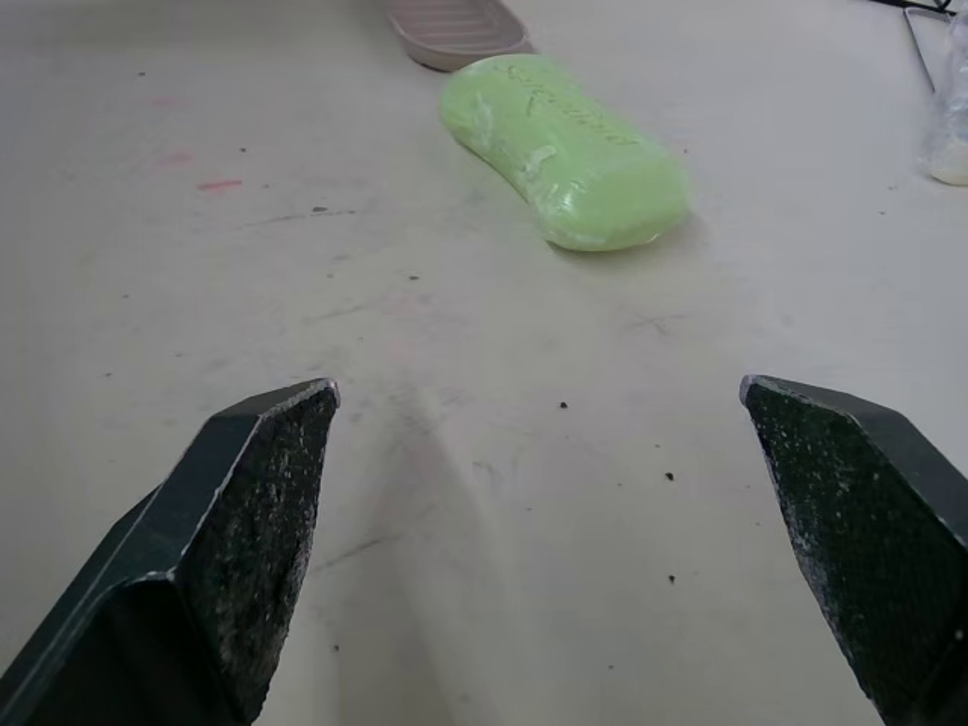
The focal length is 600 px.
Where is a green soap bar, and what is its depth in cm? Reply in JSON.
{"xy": [602, 188], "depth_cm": 16.1}
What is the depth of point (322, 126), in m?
0.20
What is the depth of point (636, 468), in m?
0.12
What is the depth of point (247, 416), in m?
0.07
